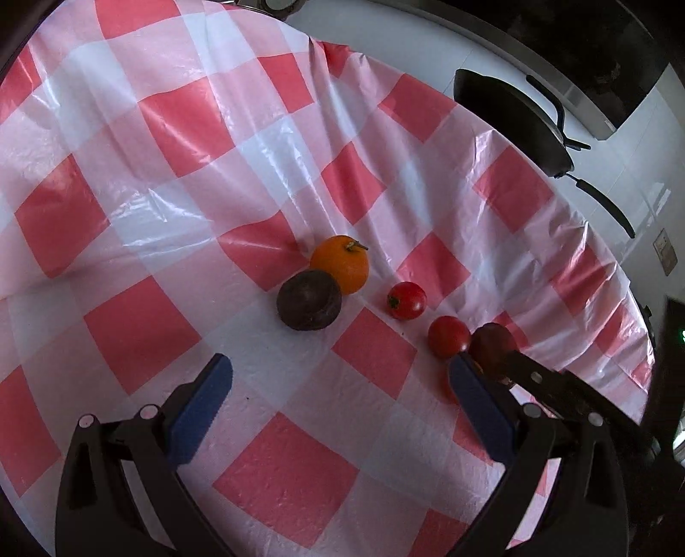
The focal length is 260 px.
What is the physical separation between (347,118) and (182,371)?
0.24m

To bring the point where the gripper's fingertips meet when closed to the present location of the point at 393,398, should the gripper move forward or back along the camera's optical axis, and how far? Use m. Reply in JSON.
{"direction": "forward", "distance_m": 0.031}

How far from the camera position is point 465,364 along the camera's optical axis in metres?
0.10

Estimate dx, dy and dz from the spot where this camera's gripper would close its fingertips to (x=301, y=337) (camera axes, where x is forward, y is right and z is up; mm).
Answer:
(32, -25, -1)

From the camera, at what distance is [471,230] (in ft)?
0.70

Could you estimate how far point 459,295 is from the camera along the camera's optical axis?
0.24 metres

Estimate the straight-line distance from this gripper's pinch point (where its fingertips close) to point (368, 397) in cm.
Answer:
4.7

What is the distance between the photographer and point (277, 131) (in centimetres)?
17.1

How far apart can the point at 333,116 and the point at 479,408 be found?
24.2 cm

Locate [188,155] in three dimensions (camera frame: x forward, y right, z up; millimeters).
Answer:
(127, -93, 76)

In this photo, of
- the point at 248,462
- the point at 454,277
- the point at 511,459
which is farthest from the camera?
the point at 454,277

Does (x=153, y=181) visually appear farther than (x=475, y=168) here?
No

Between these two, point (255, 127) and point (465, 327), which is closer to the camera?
point (255, 127)

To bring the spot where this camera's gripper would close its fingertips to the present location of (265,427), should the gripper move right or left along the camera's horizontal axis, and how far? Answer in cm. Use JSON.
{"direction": "left", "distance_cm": 3.8}

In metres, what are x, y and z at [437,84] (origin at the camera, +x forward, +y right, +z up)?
(0.595, 0.292, 0.598)

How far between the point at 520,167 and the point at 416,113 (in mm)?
101

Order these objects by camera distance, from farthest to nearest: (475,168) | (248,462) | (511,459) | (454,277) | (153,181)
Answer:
(454,277) → (475,168) → (153,181) → (248,462) → (511,459)

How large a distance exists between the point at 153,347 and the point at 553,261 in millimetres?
304

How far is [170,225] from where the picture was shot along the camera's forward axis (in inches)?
5.65

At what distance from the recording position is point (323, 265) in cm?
18.3

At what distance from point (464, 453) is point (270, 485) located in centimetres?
14.0

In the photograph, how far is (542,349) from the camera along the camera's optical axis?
21.4 cm

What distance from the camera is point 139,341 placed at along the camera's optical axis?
0.11 metres

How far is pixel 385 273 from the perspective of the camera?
0.786 ft

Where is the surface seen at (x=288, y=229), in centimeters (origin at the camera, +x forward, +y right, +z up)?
(19.9, -4.1, 4.1)

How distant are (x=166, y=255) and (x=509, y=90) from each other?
1.710 ft

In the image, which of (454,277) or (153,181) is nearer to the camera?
(153,181)
